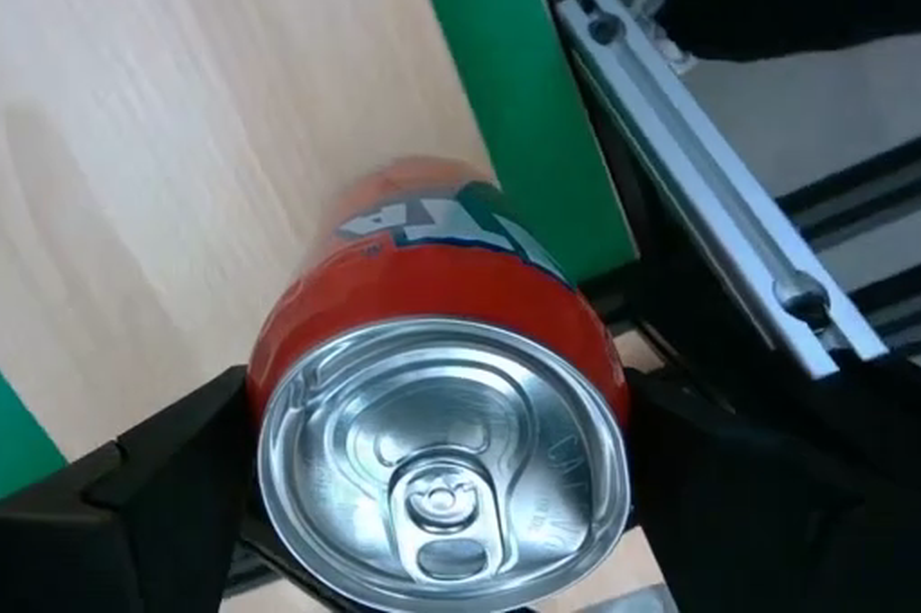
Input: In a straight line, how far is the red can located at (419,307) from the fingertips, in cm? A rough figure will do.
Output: The gap between the jaw tips and the red can located at (419,307) is about 4 cm.
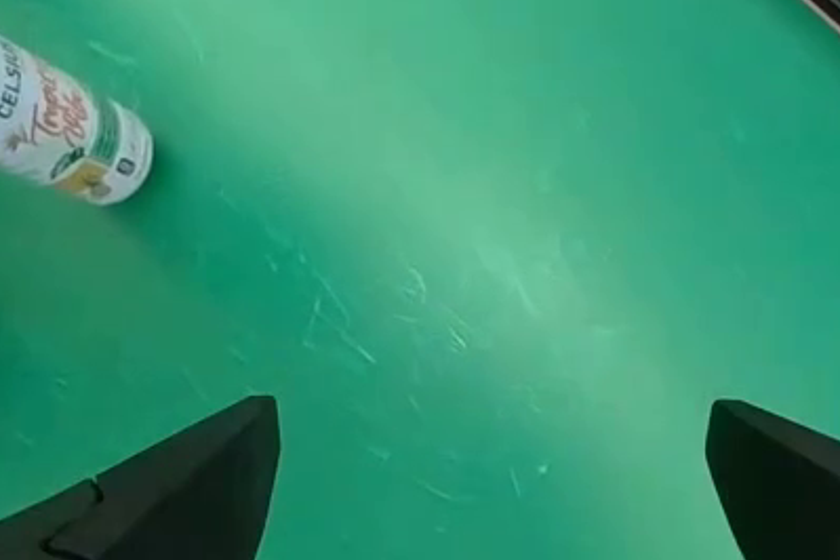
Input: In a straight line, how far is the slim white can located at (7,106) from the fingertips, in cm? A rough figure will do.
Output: The gap between the jaw tips and the slim white can located at (7,106) is about 28 cm.
